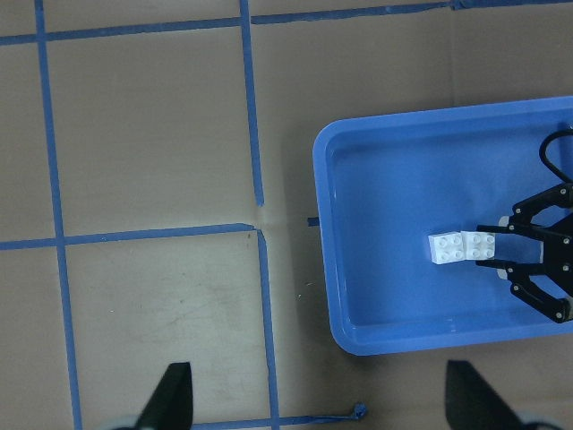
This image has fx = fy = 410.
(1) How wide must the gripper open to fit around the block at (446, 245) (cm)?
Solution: 3.6 centimeters
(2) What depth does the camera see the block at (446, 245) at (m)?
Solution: 0.474 meters
